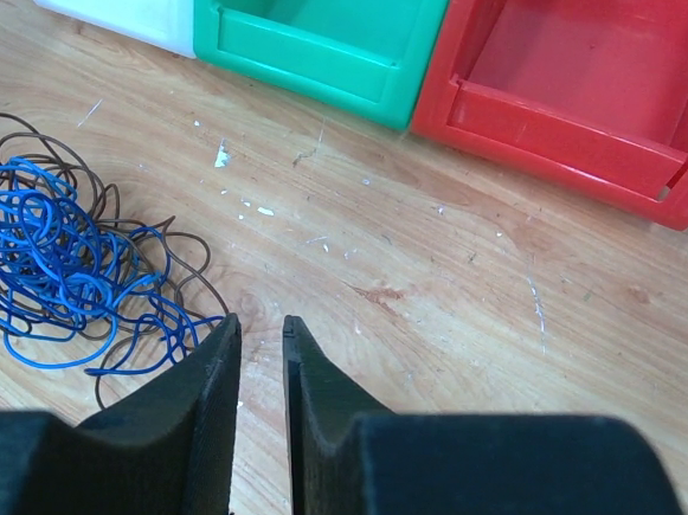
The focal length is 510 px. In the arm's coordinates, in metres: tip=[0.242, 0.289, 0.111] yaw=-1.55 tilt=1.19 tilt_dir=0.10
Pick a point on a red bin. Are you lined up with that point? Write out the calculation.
Red bin: at (608, 84)
Spot straight below the gripper: (311, 367)
Gap right in the picture ≈ 0.150 m
Gap up in the picture ≈ 0.134 m
Picture right, in the arm's axes = (cos(yaw), sin(yaw)) = (cos(-1.55), sin(-1.55)) = (0.021, -1.000)
Picture up, in the arm's axes = (-sin(yaw), cos(yaw)) = (1.000, 0.021)
Move = gap right × picture right + gap up × picture up = 0.150 × (0.021, -1.000) + 0.134 × (1.000, 0.021) = (0.137, -0.147) m
Target = tip + move = (0.242, 0.289) + (0.137, -0.147) = (0.379, 0.142) m
Distance to move = √(0.137² + (-0.147)²) = 0.201 m
Lined up (within 0.02 m)? 0.201 ≥ 0.02, so no
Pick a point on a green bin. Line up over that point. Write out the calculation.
Green bin: at (272, 40)
Spot straight below the gripper: (311, 367)
Gap right in the picture ≈ -0.011 m
Gap up in the picture ≈ 0.151 m
Picture right, in the arm's axes = (cos(yaw), sin(yaw)) = (cos(-1.55), sin(-1.55)) = (0.021, -1.000)
Picture up, in the arm's axes = (-sin(yaw), cos(yaw)) = (1.000, 0.021)
Move = gap right × picture right + gap up × picture up = -0.011 × (0.021, -1.000) + 0.151 × (1.000, 0.021) = (0.151, 0.014) m
Target = tip + move = (0.242, 0.289) + (0.151, 0.014) = (0.393, 0.303) m
Distance to move = √(0.151² + 0.014²) = 0.152 m
Lined up before moving (within 0.02 m)? 0.152 ≥ 0.02, so no
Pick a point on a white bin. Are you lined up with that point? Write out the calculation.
White bin: at (136, 10)
Spot straight below the gripper: (311, 367)
Gap right in the picture ≈ -0.087 m
Gap up in the picture ≈ 0.187 m
Picture right, in the arm's axes = (cos(yaw), sin(yaw)) = (cos(-1.55), sin(-1.55)) = (0.021, -1.000)
Picture up, in the arm's axes = (-sin(yaw), cos(yaw)) = (1.000, 0.021)
Move = gap right × picture right + gap up × picture up = -0.087 × (0.021, -1.000) + 0.187 × (1.000, 0.021) = (0.185, 0.091) m
Target = tip + move = (0.242, 0.289) + (0.185, 0.091) = (0.427, 0.380) m
Distance to move = √(0.185² + 0.091²) = 0.206 m
Lined up (within 0.02 m)? 0.206 ≥ 0.02, so no
